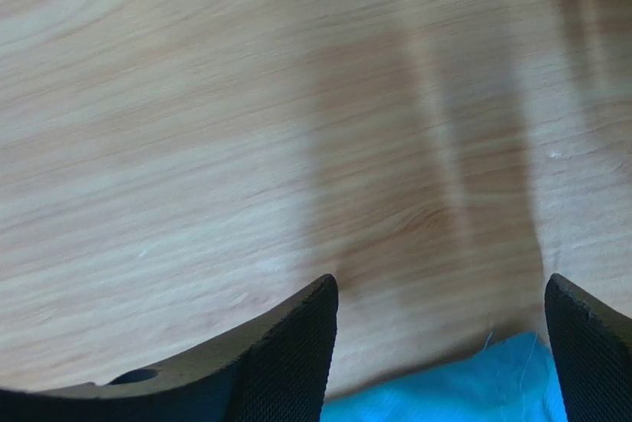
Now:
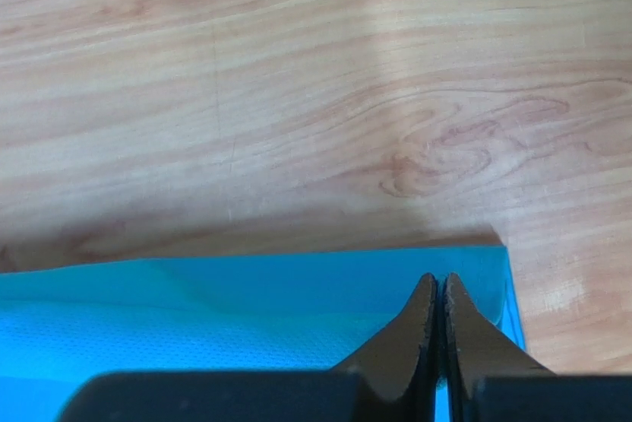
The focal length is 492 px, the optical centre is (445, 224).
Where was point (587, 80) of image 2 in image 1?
out of view
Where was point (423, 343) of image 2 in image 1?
on the gripper
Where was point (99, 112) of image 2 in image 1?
out of view
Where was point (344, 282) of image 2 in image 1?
out of view
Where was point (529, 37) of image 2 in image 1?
out of view
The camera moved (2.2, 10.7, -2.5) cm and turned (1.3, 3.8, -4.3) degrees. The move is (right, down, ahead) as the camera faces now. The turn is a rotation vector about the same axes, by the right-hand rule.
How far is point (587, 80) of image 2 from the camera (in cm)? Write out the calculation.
Match in image 1: out of view, so can't triangulate
Estimated depth ≈ 19.7 cm
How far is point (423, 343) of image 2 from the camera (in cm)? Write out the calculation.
Match in image 1: it moves with the camera, so can't triangulate
Estimated depth ≈ 9.1 cm
